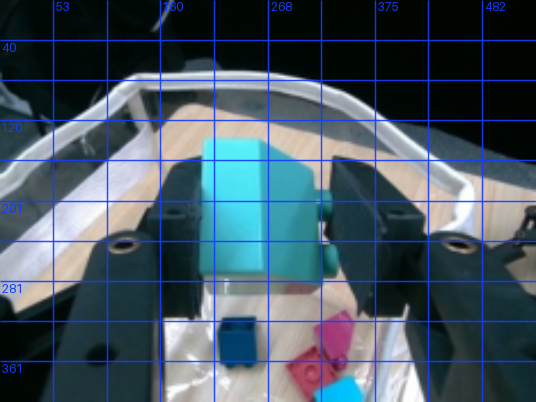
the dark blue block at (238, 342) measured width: 3.1 centimeters.
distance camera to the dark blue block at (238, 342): 30.3 centimeters.
